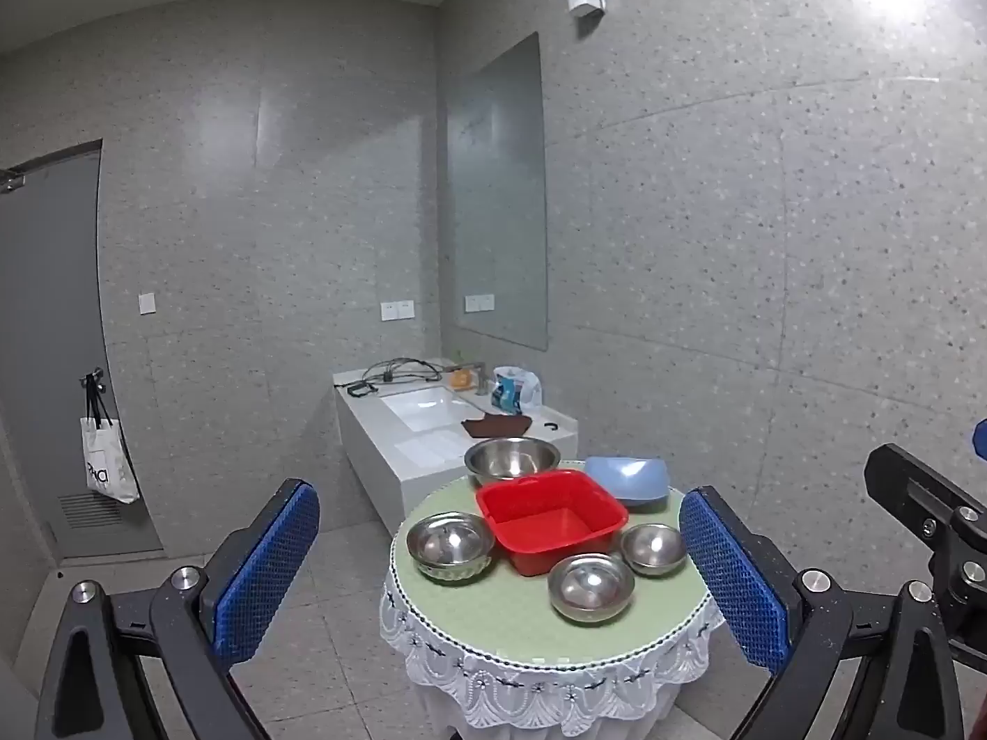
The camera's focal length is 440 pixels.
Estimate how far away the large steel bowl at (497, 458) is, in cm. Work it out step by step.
Physical size ~ 20.3 cm
Opposite edges: (465, 466), (555, 447)
Size in the image = sqrt((555 - 465)**2 + (466 - 447)**2) = 92 px
Depth = focal length * physical size / size in the image = 440 * 20.3 / 92 = 97.1 cm
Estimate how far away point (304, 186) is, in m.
1.804
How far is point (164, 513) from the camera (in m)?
1.669
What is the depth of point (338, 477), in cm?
216.6
